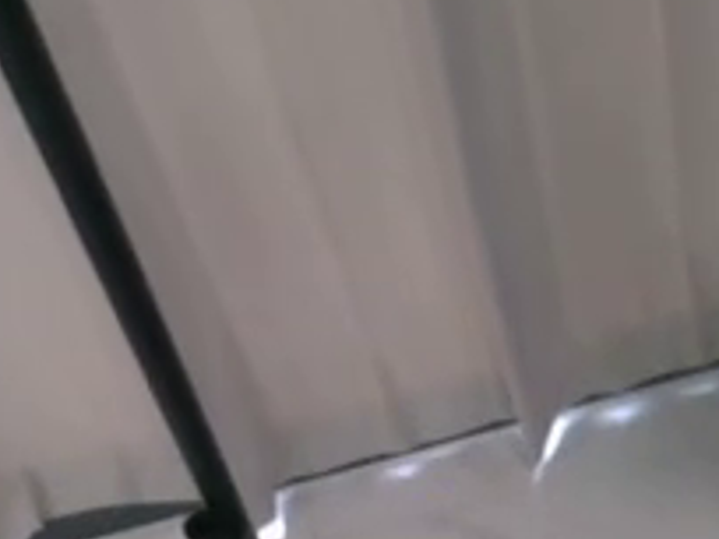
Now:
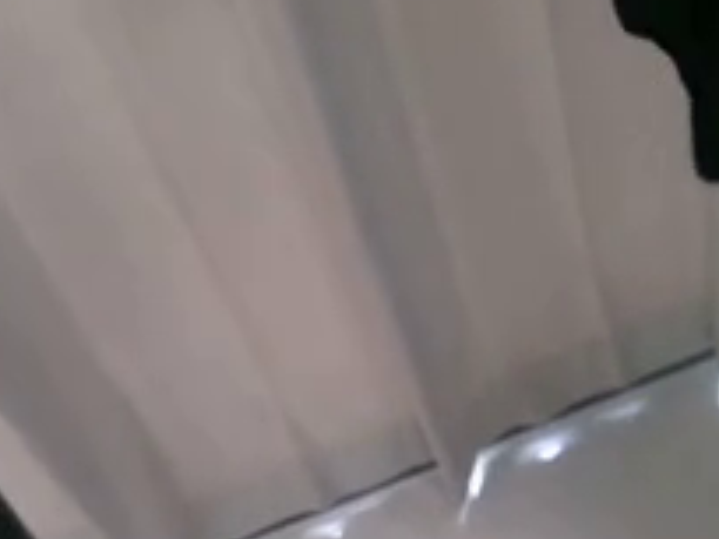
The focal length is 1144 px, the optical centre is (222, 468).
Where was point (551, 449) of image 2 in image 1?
[627, 417]
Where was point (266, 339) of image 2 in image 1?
[366, 284]
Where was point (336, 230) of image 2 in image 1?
[443, 184]
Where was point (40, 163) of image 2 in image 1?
[181, 93]
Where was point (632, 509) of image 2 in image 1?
[695, 480]
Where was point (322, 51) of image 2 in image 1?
[448, 12]
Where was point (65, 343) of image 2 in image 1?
[182, 265]
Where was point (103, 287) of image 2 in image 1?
[223, 216]
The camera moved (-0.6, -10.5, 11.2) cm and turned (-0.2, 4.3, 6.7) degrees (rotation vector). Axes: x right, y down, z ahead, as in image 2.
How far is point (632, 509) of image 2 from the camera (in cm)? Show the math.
Same point in image 1: (695, 480)
Lens distortion: small
Corrected for the turn = (695, 480) rotated by (0.2, -4.3, -6.7) degrees = (596, 427)
Parallax in y = 427 - 509 = -82 px
Pixels from centre = 427 - 468 = -41 px
Depth = (focal length * move down - pixels from centre * move ahead) / parallax = (1144 * (-10.5) - (-41) * 11.2) / (-82) = (-12012 - (-459.2)) / (-82) = -11552.8 / (-82) = 140.9 cm
